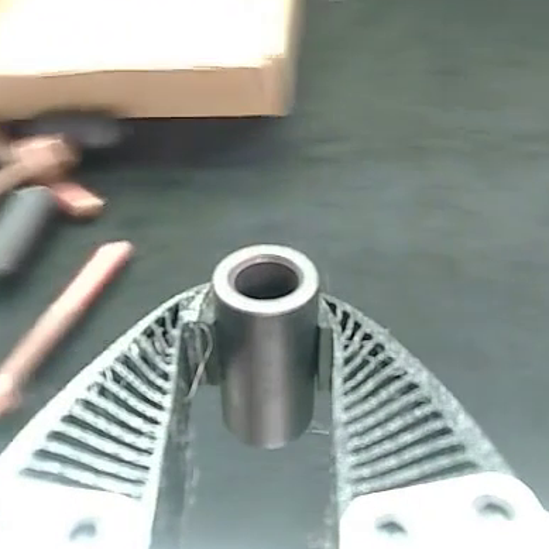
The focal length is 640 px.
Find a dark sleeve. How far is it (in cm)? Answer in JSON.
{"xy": [266, 359], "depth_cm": 11.5}
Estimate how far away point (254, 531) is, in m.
0.217
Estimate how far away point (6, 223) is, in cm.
26.7
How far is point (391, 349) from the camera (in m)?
0.107
